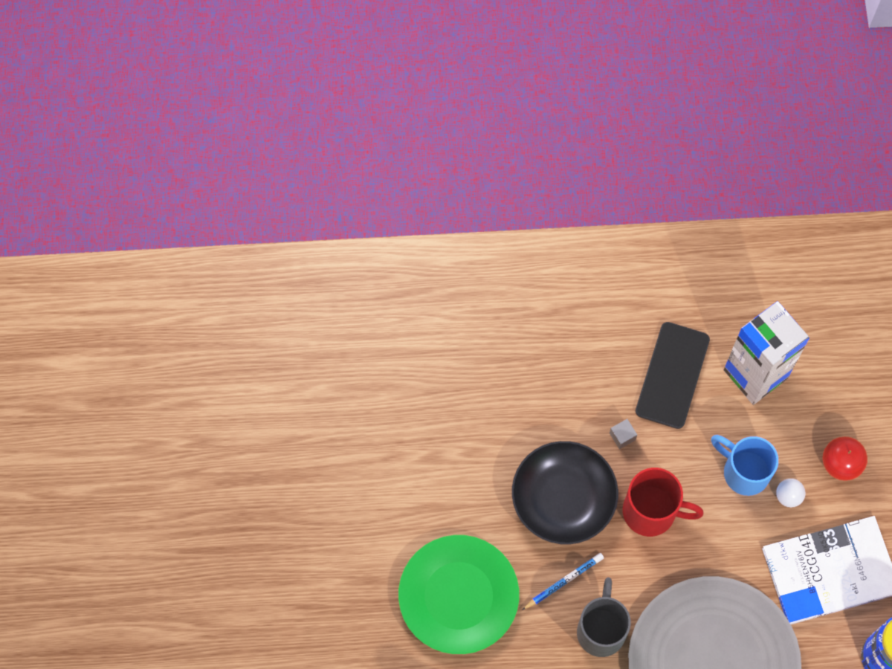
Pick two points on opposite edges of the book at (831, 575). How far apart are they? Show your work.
True size ≈ 12.0 cm
Endpoints: (819, 530), (841, 609)
Size in pixels = √((841 − 819)² + (609 − 530)²) = 82 px
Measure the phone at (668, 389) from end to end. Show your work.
True size ≈ 15.9 cm
Endpoints: (658, 422), (687, 328)
Size in pixels = √((687 − 658)² + (422 − 328)²) = 98 px
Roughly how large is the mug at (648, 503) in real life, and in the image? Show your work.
True size ≈ 9.4 cm
Endpoints: (623, 514), (682, 489)
Size in pixels = √((682 − 623)² + (514 − 489)²) = 64 px
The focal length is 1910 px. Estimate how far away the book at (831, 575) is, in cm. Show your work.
Distance from the camera = focal length × true size / size in pixels = 1910 × 12.0 / 82 = 279.5 cm
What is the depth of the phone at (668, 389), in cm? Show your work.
Distance from the camera = focal length × true size / size in pixels = 1910 × 15.9 / 98 = 309.9 cm
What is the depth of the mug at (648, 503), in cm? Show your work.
Distance from the camera = focal length × true size / size in pixels = 1910 × 9.4 / 64 = 280.5 cm
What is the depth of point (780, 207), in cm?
381.6
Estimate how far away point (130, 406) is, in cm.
293.3
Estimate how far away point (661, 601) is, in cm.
281.1
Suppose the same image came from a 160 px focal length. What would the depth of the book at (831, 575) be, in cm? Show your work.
Distance from the camera = focal length × true size / size in pixels = 160 × 12.0 / 82 = 23.4 cm
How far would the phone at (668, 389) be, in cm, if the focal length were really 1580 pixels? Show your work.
Distance from the camera = focal length × true size / size in pixels = 1580 × 15.9 / 98 = 256.3 cm
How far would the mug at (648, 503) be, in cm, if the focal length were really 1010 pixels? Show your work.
Distance from the camera = focal length × true size / size in pixels = 1010 × 9.4 / 64 = 148.3 cm
